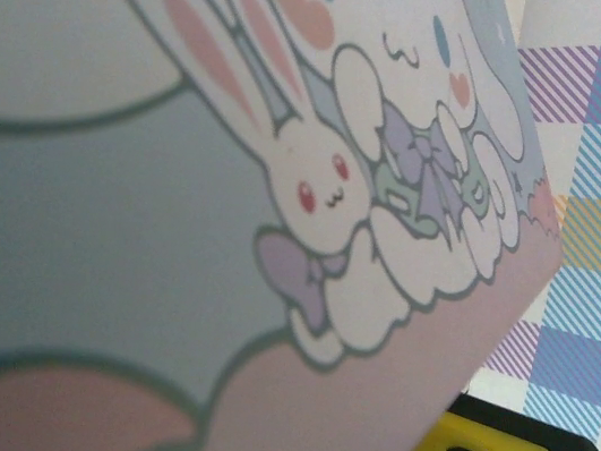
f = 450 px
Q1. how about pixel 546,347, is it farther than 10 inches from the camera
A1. Yes.

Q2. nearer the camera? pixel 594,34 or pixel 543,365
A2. Pixel 594,34.

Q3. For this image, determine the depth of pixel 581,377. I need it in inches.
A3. 23.4 inches.

